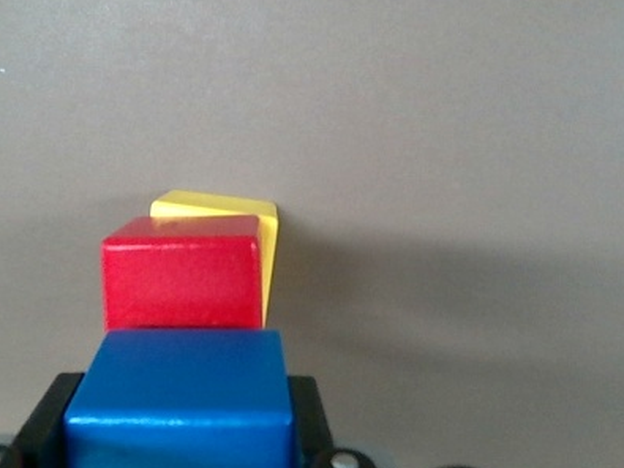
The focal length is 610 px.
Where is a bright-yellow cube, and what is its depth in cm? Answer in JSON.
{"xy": [179, 201], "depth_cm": 25.2}
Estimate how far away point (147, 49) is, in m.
0.281
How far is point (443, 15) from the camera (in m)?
0.271
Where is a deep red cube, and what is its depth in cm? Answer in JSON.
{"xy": [182, 271], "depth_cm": 18.6}
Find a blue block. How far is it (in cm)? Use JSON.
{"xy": [179, 418], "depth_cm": 13.1}
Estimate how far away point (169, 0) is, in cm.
27.9
